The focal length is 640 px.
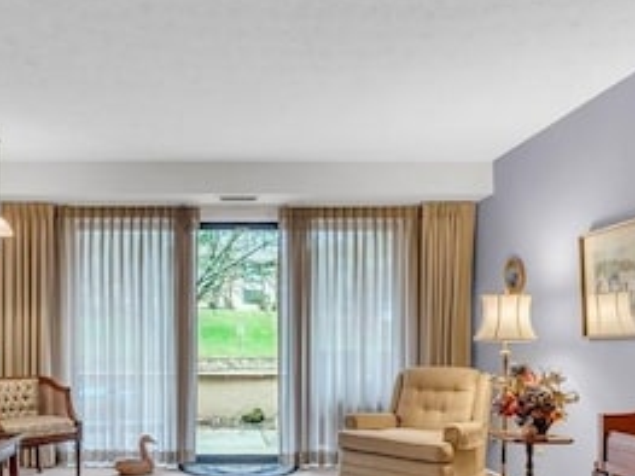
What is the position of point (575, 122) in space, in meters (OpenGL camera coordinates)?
(1.62, 0.71, -4.60)

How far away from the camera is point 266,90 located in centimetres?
396

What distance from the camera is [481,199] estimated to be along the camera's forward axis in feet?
19.8

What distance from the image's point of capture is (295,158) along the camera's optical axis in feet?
18.0

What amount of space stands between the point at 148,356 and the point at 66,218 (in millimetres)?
1476

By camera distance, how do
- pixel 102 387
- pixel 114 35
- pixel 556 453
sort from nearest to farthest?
1. pixel 114 35
2. pixel 556 453
3. pixel 102 387

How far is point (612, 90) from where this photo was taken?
13.9ft

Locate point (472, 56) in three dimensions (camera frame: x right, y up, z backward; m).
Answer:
(0.76, 0.91, -3.66)

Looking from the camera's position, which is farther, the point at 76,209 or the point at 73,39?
the point at 76,209

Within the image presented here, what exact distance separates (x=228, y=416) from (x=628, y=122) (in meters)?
4.19

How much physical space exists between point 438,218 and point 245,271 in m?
1.84

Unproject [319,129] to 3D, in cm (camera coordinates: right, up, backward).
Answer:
(-3, 74, -474)

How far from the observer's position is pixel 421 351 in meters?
5.89

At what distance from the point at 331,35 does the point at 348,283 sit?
301 centimetres

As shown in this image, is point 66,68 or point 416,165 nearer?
point 66,68

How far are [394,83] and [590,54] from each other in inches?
38.9

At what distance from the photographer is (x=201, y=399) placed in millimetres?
6042

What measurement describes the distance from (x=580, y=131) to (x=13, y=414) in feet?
15.5

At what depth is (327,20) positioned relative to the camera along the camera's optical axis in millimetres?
3162

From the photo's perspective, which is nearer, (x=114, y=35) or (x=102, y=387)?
(x=114, y=35)

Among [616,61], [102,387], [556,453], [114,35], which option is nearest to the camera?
[114,35]

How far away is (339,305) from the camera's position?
19.4 feet

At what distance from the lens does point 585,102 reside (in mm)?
4469
